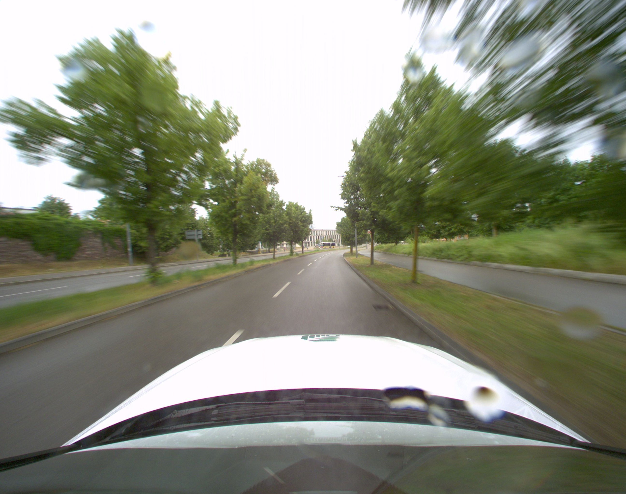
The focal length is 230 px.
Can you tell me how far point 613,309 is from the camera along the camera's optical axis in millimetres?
4311

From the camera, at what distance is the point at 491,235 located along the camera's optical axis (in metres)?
13.4

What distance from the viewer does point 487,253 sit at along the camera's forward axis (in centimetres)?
1208

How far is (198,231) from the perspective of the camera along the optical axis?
27.6 meters

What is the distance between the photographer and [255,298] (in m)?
6.92

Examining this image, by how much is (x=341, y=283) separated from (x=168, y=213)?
6894mm

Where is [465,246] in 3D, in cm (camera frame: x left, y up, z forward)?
(-981, -3, 1551)

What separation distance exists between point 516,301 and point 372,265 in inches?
400

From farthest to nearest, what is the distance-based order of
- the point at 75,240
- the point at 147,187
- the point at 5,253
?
the point at 75,240
the point at 5,253
the point at 147,187

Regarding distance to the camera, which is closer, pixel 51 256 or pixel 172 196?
pixel 172 196

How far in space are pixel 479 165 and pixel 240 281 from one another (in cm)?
954

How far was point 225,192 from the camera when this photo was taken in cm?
1521

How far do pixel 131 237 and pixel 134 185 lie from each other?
64.3 feet

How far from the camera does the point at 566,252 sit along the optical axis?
827 cm

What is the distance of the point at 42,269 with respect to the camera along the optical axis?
16.1 metres

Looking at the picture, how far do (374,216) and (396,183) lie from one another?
24.8 ft

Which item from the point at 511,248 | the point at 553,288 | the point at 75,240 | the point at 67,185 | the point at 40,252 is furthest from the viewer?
the point at 75,240

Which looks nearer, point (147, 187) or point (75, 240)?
point (147, 187)

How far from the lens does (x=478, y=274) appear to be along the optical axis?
9.19 metres

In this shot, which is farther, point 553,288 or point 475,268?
point 475,268

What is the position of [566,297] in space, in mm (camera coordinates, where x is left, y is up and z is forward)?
(-5623, -1148, 5285)

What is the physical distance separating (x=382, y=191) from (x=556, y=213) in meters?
5.64

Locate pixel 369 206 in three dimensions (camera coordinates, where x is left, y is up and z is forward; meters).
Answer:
(-3.07, 2.29, 13.90)
